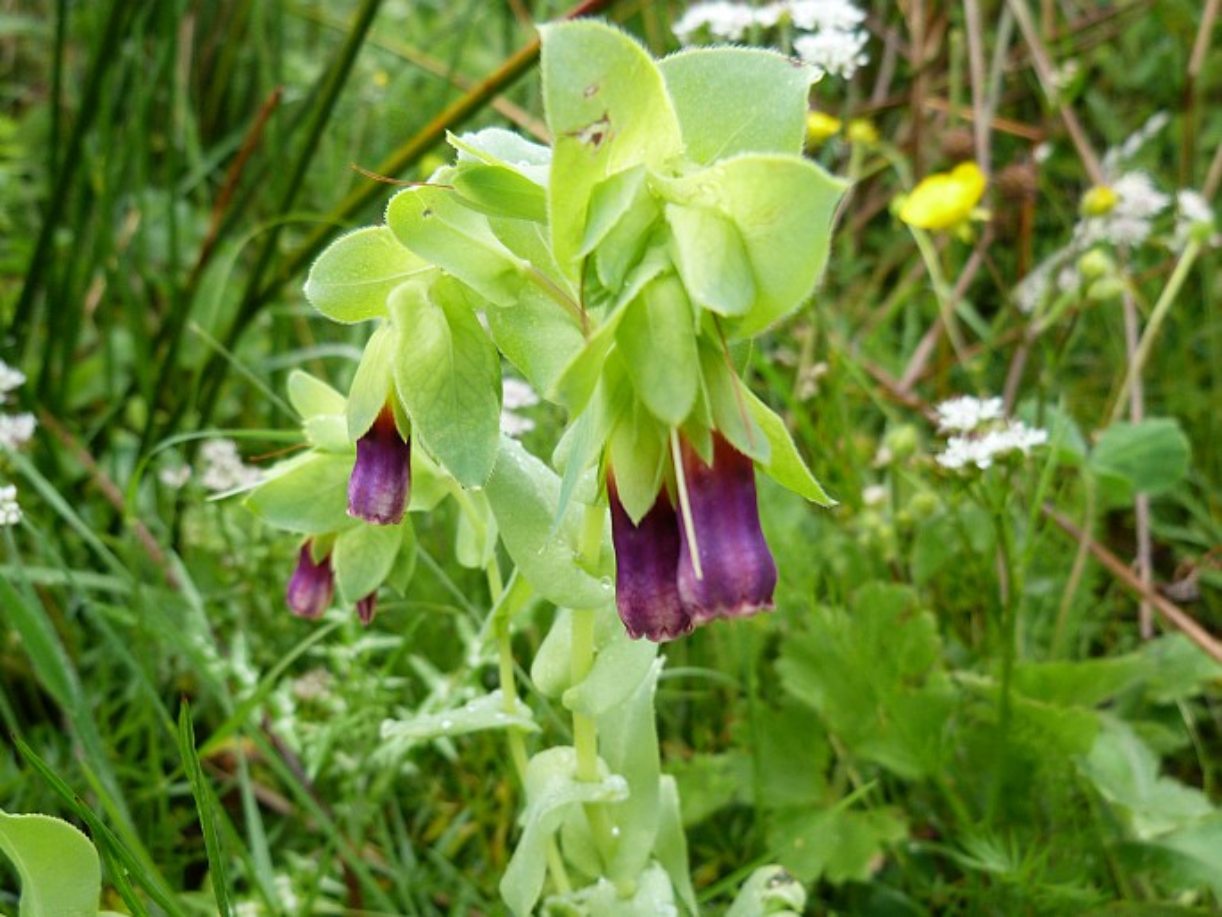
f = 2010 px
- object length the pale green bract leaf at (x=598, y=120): 0.027 m
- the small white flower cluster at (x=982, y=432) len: 0.017 m
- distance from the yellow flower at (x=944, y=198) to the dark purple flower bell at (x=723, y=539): 0.225 m
